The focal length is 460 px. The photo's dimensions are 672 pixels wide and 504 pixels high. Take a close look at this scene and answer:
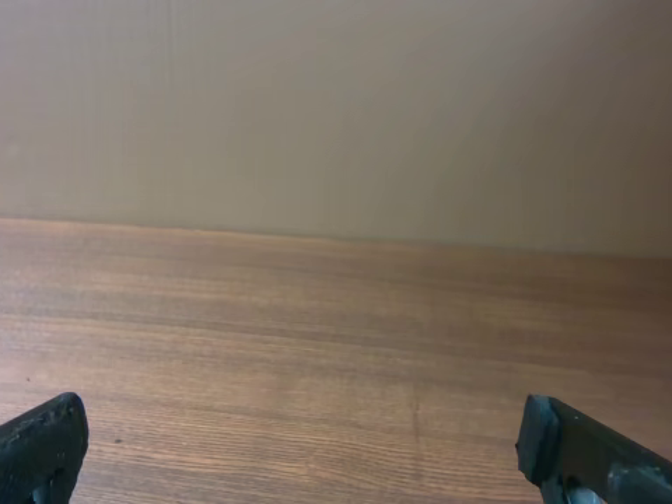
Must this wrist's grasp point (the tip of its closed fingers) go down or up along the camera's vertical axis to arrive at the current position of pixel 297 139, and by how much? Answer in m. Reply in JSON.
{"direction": "up", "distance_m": 0.180}

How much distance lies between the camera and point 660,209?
0.611m

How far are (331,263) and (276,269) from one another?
69 millimetres

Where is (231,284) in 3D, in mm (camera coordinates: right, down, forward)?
(-118, 37, 504)

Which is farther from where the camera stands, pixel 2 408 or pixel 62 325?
pixel 62 325

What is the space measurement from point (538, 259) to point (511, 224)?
0.057 metres

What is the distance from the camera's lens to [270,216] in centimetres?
63.0

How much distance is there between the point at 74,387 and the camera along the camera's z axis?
1.135 ft

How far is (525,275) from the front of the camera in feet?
1.871

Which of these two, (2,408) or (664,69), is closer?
(2,408)

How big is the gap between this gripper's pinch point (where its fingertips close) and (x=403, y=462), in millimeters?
245

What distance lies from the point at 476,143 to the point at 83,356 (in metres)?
0.498

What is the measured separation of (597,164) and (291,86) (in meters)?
0.396

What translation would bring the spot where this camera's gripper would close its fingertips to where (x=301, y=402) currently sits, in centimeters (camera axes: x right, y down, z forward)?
(-2.2, 8.2, 25.6)

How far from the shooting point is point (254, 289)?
49.8cm

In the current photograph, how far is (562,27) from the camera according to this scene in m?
0.522

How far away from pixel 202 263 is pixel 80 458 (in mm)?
470

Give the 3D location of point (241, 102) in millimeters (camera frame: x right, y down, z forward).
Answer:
(-119, -188, 565)

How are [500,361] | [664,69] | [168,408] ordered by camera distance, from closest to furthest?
[168,408] → [500,361] → [664,69]

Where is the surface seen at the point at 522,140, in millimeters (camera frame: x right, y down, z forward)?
(232, -139, 578)

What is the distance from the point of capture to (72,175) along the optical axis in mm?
610

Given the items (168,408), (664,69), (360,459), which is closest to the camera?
(360,459)

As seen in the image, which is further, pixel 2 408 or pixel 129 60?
pixel 129 60

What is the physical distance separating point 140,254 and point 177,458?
1.068 feet

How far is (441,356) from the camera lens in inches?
16.37

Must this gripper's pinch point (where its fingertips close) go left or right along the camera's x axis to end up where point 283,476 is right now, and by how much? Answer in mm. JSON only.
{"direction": "left", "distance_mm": 29}

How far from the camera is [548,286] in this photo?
54.8 cm
